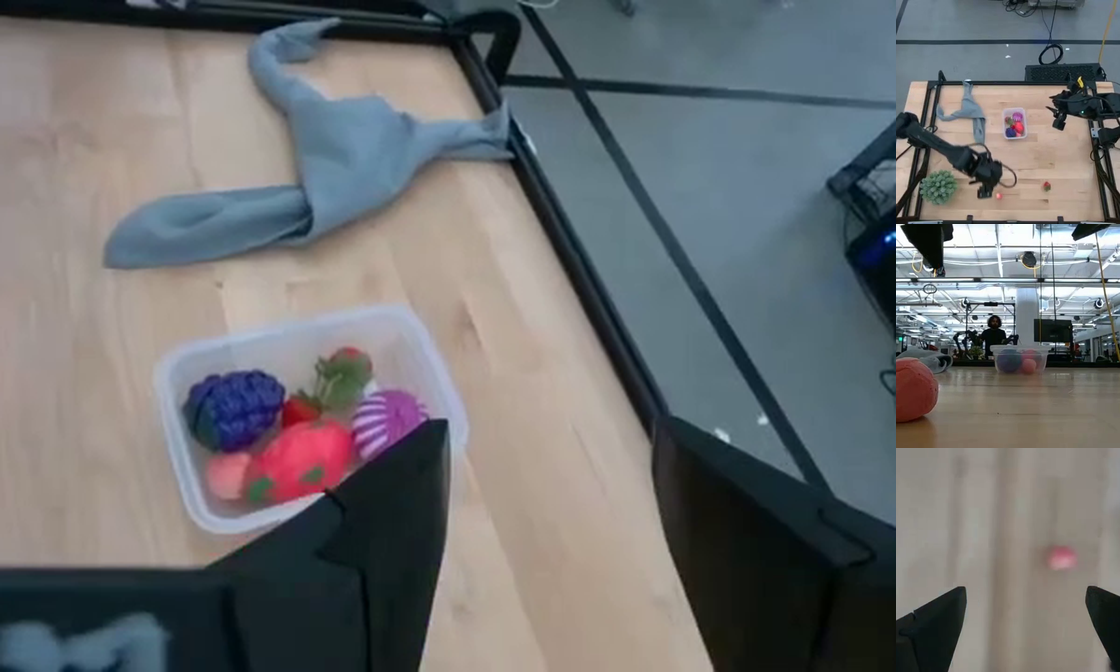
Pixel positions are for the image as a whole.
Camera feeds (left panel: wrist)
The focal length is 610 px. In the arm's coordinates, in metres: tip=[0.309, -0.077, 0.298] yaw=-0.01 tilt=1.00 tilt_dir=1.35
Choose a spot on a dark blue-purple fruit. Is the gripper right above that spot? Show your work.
Dark blue-purple fruit: at (236, 406)
Where the gripper would land: (351, 657)
Gap right in the picture ≈ -0.090 m
Gap up in the picture ≈ 0.126 m
Picture right, in the arm's axes = (cos(yaw), sin(yaw)) = (cos(-0.01), sin(-0.01)) = (1.000, -0.010)
Picture up, in the arm's axes = (-sin(yaw), cos(yaw)) = (0.010, 1.000)
Move = gap right × picture right + gap up × picture up = -0.090 × (1.000, -0.010) + 0.126 × (0.010, 1.000) = (-0.089, 0.127) m
New position = tip + move = (0.309, -0.077) + (-0.089, 0.127) = (0.220, 0.050) m
Distance to move = √((-0.089)² + 0.127²) = 0.155 m
Lined up (within 0.02 m)? 0.155 ≥ 0.02, so no
